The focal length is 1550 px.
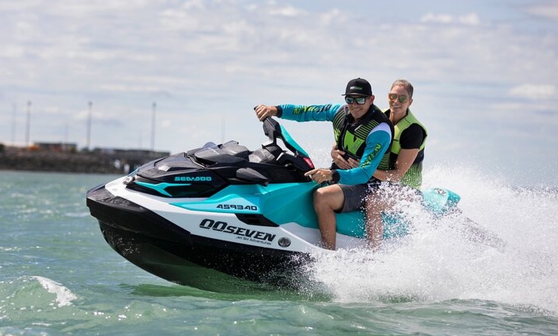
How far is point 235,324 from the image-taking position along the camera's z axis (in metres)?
10.1

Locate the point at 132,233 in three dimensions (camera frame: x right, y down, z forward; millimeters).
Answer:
(-1107, 497, 11696)

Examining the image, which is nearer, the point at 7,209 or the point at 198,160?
the point at 198,160

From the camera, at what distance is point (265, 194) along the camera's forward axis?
466 inches

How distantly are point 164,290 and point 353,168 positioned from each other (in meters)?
2.11

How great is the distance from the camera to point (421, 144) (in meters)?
12.6

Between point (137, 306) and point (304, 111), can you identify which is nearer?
point (137, 306)

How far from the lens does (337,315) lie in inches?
425

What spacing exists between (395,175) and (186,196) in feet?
5.92

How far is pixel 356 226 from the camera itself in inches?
489

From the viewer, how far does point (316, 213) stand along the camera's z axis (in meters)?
12.2

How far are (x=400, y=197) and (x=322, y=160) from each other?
4.08 feet

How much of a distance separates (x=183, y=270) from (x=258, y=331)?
2.40m

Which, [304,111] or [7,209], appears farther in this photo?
[7,209]

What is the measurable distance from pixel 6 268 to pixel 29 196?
3827 cm

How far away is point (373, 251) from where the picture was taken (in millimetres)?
12281

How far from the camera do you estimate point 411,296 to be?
489 inches

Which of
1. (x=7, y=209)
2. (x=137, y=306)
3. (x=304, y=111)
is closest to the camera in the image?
(x=137, y=306)

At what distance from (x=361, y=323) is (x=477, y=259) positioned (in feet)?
8.59

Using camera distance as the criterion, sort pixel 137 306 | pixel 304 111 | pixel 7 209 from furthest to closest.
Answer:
pixel 7 209
pixel 304 111
pixel 137 306

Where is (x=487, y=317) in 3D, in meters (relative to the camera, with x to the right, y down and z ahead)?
(1.52, 1.09, 11.33)

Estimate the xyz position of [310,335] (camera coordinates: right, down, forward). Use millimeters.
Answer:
(197, 1057, 9773)

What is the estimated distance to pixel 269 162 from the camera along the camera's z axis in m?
12.0
